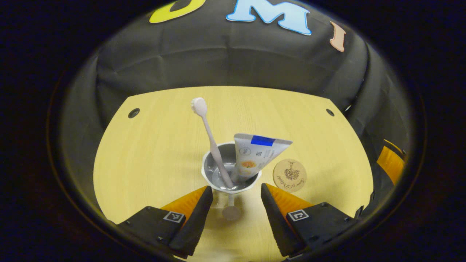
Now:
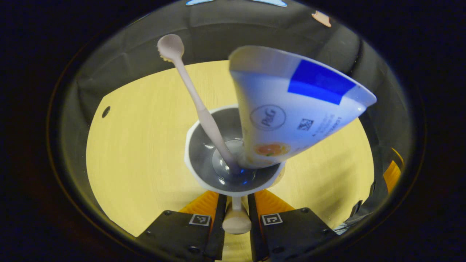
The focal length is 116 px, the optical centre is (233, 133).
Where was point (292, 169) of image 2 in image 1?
[311, 176]
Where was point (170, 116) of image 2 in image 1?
[216, 130]
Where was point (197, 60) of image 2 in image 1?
[230, 83]
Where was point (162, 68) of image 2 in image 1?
[197, 84]
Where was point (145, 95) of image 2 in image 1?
[183, 106]
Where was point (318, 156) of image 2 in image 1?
[328, 167]
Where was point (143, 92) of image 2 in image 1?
[181, 103]
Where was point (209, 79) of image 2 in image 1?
[246, 103]
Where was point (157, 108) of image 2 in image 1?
[200, 121]
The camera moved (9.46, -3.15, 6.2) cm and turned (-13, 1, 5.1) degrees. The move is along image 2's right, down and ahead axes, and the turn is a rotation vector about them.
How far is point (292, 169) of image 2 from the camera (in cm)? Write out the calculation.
Match in image 1: (311, 176)
Lens distortion: too large to triangulate
Depth by eye ~ 21.3 cm
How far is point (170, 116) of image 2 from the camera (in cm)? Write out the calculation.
Match in image 1: (216, 130)
Lens distortion: too large to triangulate
Depth by eye ~ 25.1 cm
